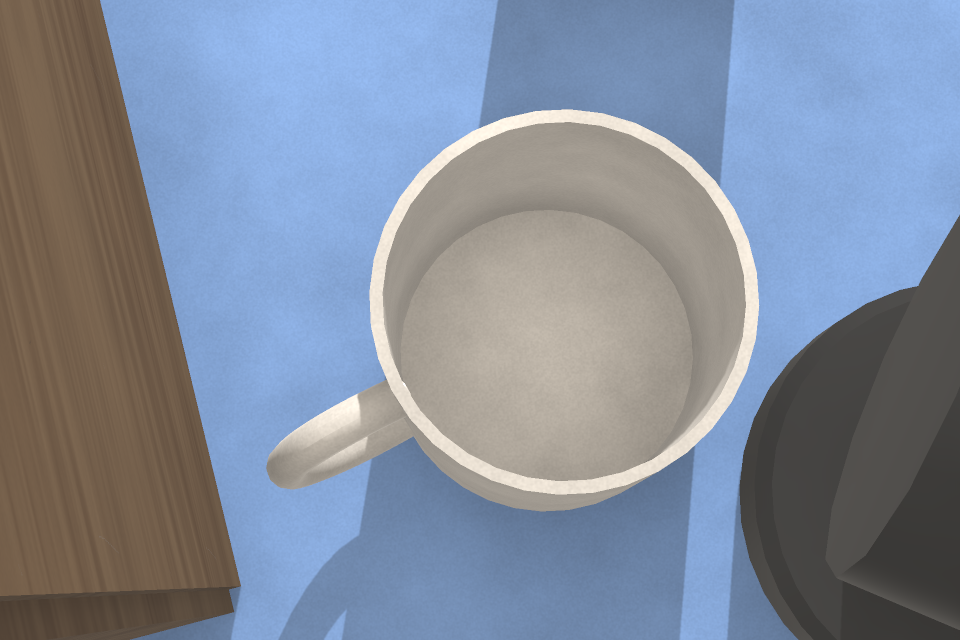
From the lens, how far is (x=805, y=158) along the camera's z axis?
51.8cm

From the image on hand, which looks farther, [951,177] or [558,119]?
[951,177]

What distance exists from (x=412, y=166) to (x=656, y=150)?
11.9cm

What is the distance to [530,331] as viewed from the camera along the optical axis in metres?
0.506

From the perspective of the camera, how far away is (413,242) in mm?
449

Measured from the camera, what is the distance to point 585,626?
0.499m

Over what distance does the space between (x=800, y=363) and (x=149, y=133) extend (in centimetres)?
19.7

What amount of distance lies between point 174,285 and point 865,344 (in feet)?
0.635

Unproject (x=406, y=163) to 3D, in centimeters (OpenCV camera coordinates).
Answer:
(-2.1, -4.5, 51.7)

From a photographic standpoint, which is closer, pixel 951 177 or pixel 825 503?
pixel 825 503

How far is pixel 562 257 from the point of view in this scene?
0.509 meters

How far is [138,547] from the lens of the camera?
35.9cm

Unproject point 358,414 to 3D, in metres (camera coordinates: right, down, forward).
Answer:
(-0.028, 0.022, 0.416)

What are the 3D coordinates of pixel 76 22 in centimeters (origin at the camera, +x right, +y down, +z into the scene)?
(-10.4, -7.7, 46.3)

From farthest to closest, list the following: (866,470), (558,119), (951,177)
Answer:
1. (951,177)
2. (558,119)
3. (866,470)

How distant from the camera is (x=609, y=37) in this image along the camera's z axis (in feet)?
1.715

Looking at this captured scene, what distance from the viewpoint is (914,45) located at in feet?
1.715

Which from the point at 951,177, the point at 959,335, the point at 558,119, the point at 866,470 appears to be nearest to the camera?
the point at 959,335

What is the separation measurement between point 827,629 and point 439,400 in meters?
0.123

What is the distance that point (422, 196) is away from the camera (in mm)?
417

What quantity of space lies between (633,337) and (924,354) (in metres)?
0.157

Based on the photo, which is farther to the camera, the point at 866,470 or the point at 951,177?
the point at 951,177

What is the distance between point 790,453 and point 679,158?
100 millimetres
